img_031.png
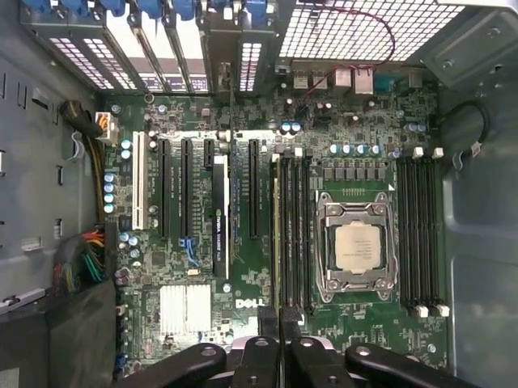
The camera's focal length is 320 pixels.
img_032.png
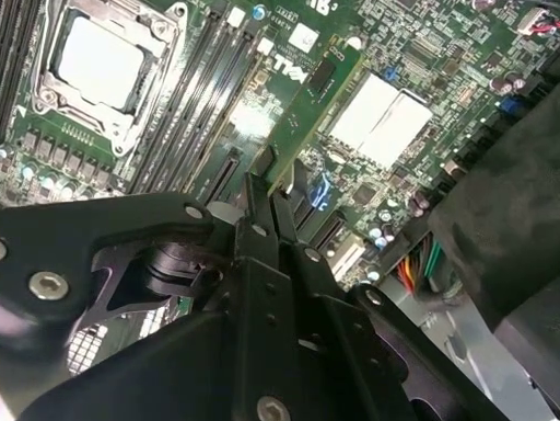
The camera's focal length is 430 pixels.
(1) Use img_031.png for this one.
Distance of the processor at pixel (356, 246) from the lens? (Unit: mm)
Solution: 296
